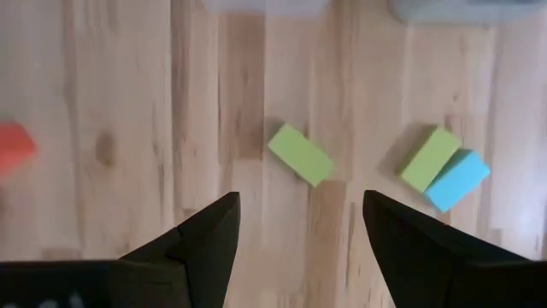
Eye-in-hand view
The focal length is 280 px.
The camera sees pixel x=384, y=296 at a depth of 29.3cm.
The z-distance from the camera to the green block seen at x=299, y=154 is 26.0cm.
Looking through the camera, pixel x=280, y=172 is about 27.6cm away.
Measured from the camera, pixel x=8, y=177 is 26.7cm away.
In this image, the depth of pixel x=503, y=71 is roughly 27.1cm.
